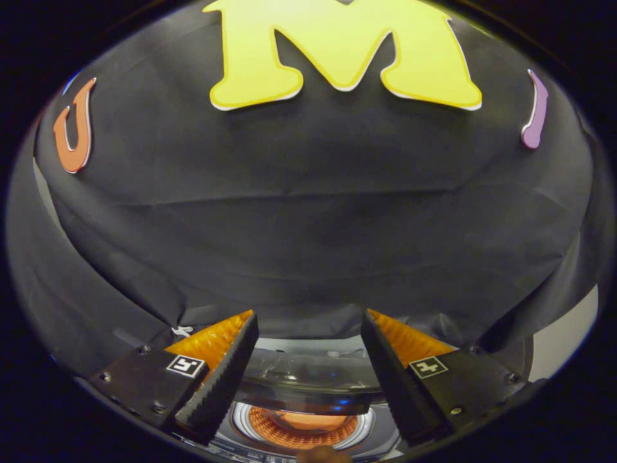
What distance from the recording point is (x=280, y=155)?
10.86 inches

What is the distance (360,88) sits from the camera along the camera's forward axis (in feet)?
0.63

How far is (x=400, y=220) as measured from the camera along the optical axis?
0.35 meters

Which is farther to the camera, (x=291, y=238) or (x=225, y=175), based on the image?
(x=291, y=238)

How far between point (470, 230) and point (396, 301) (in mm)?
292

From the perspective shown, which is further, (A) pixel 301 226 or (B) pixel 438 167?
(A) pixel 301 226

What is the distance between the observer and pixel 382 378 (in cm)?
8.0

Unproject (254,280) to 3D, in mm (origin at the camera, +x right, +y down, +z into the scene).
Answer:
(-131, 135, 481)

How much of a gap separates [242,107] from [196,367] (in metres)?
0.31

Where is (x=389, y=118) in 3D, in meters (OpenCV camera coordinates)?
(0.107, -0.174, 0.221)

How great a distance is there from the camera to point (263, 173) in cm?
30.0

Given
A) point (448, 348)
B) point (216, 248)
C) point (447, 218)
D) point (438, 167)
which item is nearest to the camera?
point (448, 348)

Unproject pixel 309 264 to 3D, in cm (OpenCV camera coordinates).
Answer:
(0.2, 8.1, 43.7)

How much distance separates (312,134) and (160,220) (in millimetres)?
394

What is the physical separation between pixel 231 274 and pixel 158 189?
28.6 cm

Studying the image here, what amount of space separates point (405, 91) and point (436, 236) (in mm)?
321

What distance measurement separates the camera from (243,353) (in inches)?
4.05

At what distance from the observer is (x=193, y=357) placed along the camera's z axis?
7.5 cm

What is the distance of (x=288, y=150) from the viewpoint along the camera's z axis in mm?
271

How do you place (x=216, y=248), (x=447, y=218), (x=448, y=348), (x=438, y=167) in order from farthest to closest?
(x=216, y=248) > (x=447, y=218) > (x=438, y=167) > (x=448, y=348)

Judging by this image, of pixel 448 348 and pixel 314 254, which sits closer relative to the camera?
pixel 448 348

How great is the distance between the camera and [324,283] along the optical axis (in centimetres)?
47.0

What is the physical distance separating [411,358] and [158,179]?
457mm
